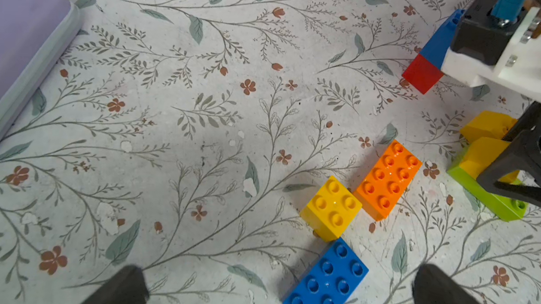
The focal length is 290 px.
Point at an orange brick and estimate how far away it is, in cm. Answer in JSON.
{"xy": [385, 184], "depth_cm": 24.8}
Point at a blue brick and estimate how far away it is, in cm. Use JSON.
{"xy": [325, 289], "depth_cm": 21.0}
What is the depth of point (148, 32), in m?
0.311
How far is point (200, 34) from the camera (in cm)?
31.6
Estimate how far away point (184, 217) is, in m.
0.238
